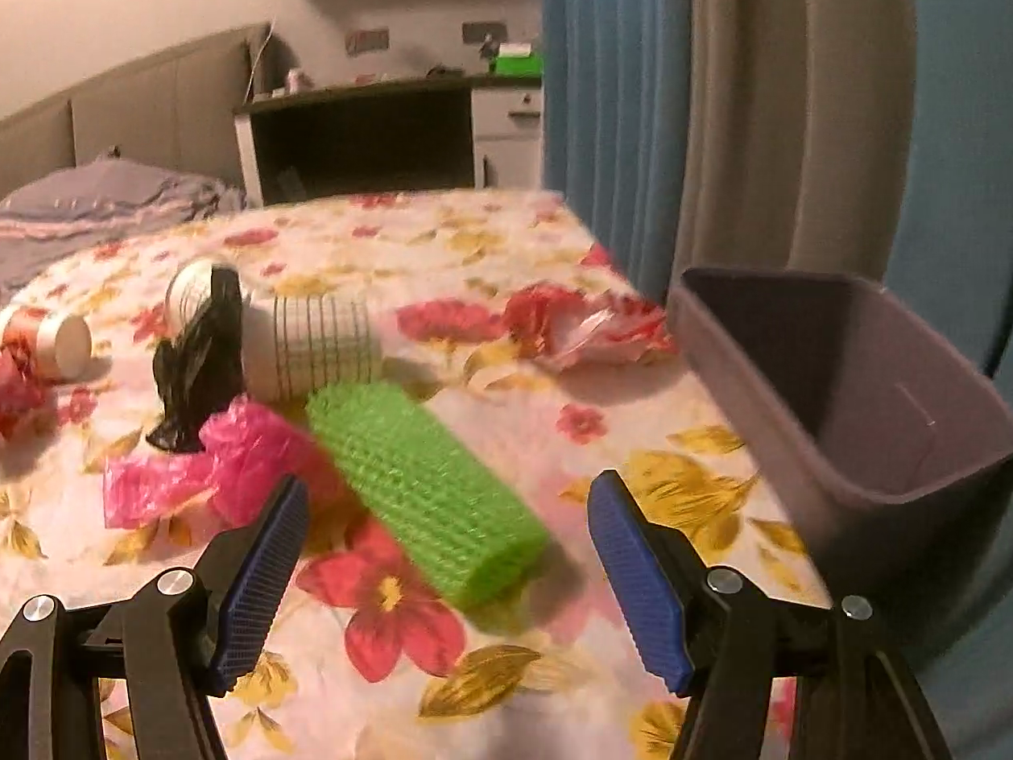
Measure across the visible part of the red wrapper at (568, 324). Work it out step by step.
True size ≈ 10.0 cm
Edge pixels: (508, 331), (665, 314)
Size in the image = √((665 - 508)² + (331 - 314)²) = 158 px
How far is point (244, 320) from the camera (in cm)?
25.3
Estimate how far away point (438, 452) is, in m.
0.206
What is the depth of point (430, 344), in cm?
34.2
